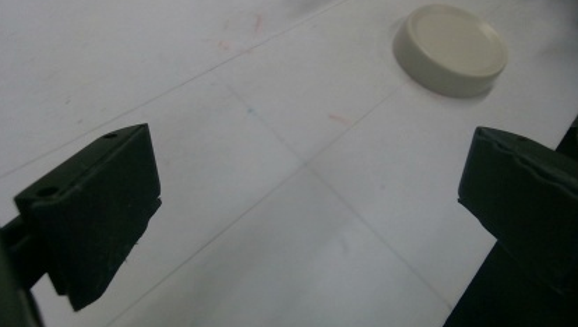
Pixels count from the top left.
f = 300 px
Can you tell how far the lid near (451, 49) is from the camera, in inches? 8.8 in
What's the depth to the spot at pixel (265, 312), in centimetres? 13.8 cm
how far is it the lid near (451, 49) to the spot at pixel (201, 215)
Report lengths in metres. 0.212 m
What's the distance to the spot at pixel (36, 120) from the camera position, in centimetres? 16.7 cm
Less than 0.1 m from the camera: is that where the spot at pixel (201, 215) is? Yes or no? No
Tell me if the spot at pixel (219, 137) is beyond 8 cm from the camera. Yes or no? Yes
